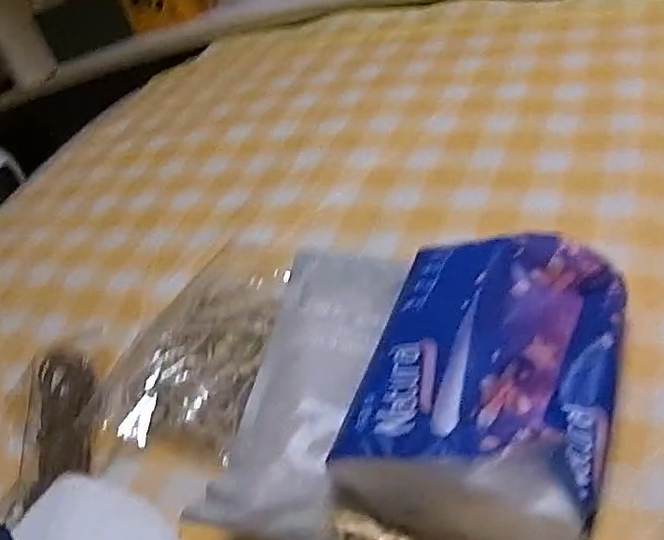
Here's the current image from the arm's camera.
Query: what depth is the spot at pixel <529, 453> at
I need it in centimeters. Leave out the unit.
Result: 20.7
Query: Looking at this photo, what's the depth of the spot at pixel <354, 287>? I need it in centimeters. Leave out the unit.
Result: 30.5
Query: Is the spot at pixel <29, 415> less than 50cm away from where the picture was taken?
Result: yep
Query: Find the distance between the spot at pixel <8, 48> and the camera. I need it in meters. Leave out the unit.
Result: 0.876
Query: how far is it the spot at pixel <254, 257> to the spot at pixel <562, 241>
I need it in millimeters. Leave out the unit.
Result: 182
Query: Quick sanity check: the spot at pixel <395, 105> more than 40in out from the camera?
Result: nope
